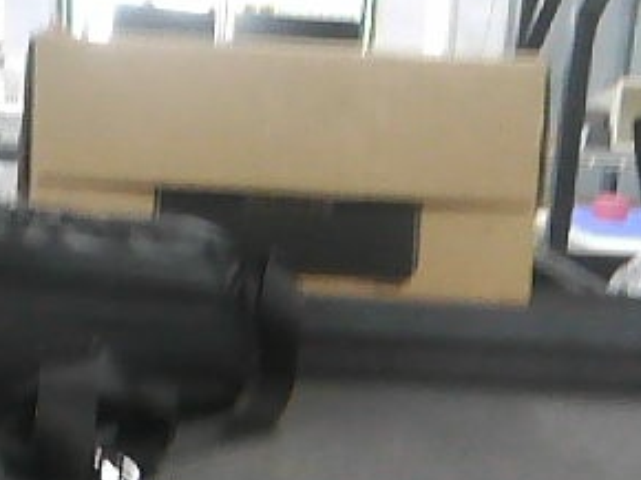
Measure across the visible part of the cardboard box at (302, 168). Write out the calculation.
Actual size ≈ 44.3 cm
Edge pixels: (33, 153), (539, 183)
Size in pixels = sqrt((539 - 33)^2 + (183 - 153)^2) = 507 px
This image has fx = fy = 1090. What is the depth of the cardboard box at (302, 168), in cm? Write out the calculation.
Depth = focal length * actual size / size in pixels = 1090 * 44.3 / 507 = 95.2 cm
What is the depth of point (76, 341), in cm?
80.2
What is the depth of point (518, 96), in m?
0.946
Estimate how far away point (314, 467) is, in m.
0.762
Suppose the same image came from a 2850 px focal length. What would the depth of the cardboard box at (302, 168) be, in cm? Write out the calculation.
Depth = focal length * actual size / size in pixels = 2850 * 44.3 / 507 = 249.0 cm
